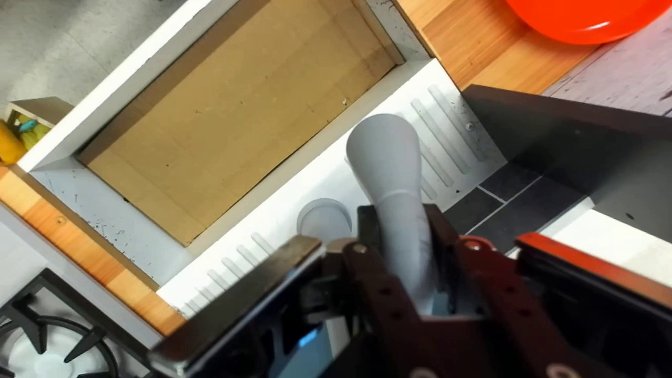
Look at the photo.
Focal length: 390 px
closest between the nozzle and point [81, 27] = The nozzle.
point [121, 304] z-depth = 36.0 cm.
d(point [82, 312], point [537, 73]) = 44.3 cm.
